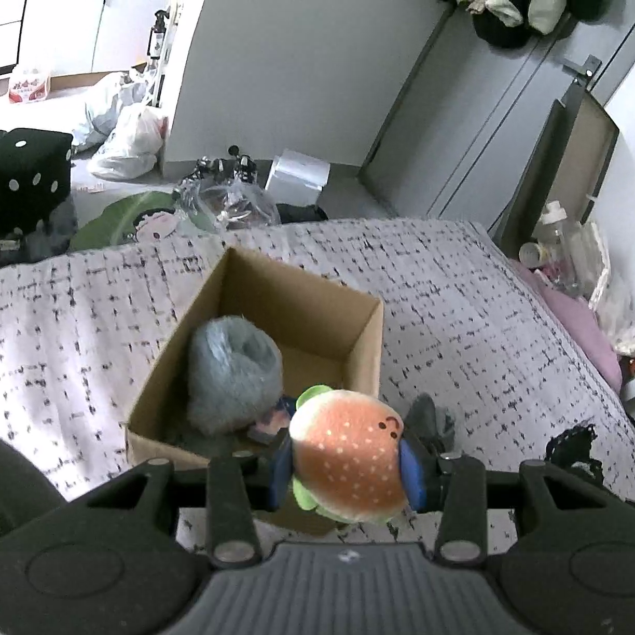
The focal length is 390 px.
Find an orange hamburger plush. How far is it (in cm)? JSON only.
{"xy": [344, 434], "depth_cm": 13.0}
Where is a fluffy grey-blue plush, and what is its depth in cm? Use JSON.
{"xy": [235, 363], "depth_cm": 26.7}
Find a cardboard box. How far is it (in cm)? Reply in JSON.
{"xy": [327, 329], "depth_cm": 37.7}
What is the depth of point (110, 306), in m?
0.33
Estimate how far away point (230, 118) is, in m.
1.15
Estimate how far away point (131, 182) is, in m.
1.12
